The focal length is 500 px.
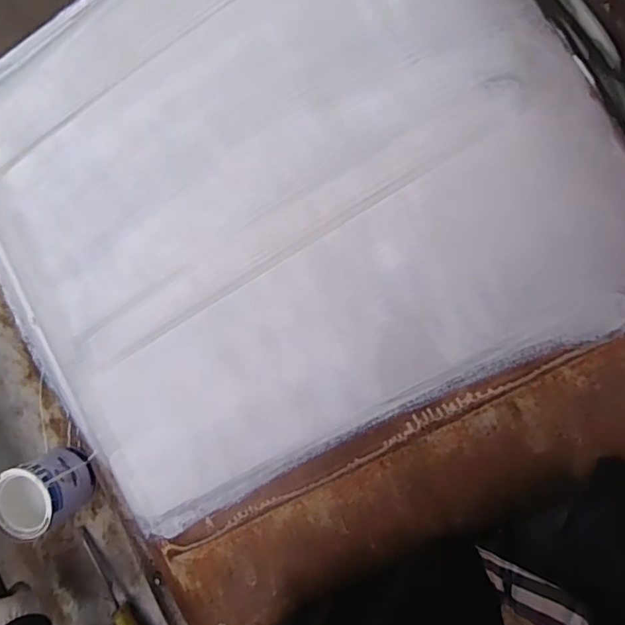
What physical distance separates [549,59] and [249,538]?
25.03 inches

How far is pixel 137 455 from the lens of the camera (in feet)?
1.998

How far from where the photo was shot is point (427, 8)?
0.531 metres

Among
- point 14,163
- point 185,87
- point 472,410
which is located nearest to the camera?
point 472,410

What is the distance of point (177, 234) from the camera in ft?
1.881

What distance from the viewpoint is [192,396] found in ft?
1.929

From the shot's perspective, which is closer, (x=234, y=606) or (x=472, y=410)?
(x=472, y=410)

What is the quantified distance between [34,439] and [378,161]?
594mm

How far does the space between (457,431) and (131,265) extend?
410 millimetres

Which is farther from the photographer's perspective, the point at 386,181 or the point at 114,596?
the point at 114,596

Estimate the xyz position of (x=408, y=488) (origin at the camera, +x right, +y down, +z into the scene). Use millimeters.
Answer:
(103, 189, 537)

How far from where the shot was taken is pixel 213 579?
23.09 inches

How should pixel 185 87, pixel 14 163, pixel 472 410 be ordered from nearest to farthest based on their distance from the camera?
pixel 472 410 → pixel 185 87 → pixel 14 163

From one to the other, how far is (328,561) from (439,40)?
575 mm

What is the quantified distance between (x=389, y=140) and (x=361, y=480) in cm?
36.8

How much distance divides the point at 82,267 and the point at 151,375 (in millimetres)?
156

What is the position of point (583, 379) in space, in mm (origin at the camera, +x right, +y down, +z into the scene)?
(274, 68, 511)

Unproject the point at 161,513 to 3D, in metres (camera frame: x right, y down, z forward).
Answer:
(-0.183, 0.243, 0.601)

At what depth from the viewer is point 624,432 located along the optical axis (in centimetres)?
52.3

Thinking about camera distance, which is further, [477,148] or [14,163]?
[14,163]

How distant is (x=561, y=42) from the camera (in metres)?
0.588

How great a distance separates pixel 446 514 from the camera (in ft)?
1.747

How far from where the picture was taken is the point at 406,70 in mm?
529
